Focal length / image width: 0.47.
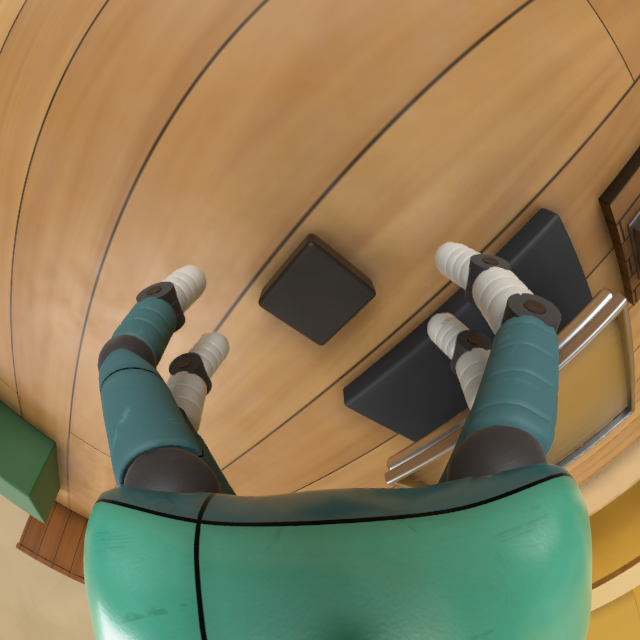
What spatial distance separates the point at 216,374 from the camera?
209 millimetres

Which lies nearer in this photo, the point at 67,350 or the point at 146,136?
the point at 146,136

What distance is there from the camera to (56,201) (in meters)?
0.131

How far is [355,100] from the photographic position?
116 mm

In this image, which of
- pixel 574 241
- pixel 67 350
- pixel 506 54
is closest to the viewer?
pixel 506 54

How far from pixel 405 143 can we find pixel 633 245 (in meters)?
0.195

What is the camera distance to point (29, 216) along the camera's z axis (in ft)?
0.436

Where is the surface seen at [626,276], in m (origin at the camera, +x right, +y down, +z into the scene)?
(0.252, -0.036, 0.155)

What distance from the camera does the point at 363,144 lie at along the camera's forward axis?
5.06 inches

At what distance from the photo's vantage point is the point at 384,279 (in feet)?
0.556

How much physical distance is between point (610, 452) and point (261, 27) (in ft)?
2.640

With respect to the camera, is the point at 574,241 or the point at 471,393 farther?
the point at 574,241

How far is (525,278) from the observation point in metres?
0.149

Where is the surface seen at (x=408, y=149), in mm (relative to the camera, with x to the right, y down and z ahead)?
(44, -85, 129)

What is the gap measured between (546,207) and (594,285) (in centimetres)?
9.4

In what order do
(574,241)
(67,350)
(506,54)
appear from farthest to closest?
(67,350), (574,241), (506,54)

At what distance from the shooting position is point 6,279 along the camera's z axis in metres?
0.157

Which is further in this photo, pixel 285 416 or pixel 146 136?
pixel 285 416

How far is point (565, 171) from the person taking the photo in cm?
12.7

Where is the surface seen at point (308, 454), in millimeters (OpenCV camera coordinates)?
(-11, 128, 268)

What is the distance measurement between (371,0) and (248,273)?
0.164m

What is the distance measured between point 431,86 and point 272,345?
178 mm

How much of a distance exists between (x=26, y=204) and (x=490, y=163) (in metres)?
0.296
